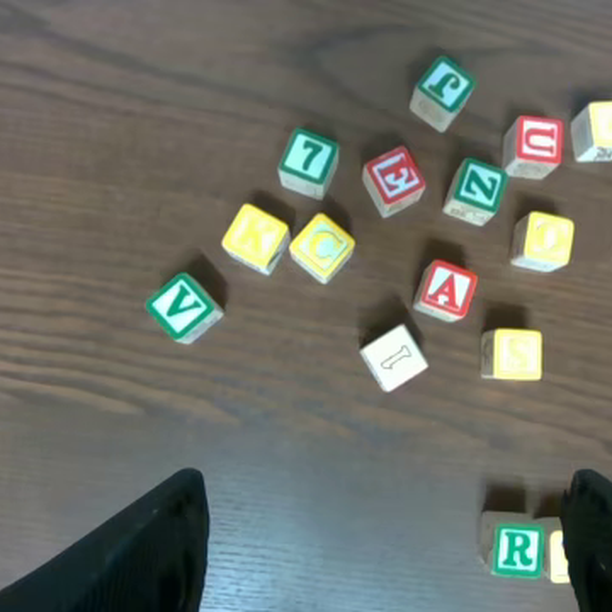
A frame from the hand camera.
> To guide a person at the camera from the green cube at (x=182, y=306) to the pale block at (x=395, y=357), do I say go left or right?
Right
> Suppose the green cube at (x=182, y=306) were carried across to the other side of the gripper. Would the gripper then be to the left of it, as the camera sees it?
Yes
